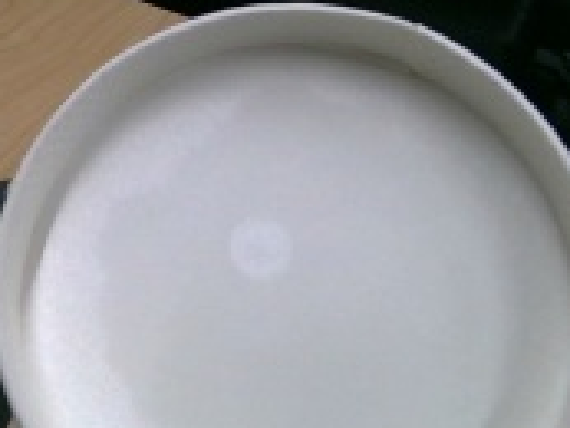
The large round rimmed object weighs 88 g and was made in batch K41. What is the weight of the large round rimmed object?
88 g
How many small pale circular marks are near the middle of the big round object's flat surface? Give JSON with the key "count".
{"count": 1}
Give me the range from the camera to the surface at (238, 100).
0.077 metres
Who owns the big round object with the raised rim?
Can't tell from the photo.
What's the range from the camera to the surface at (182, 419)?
0.070 metres
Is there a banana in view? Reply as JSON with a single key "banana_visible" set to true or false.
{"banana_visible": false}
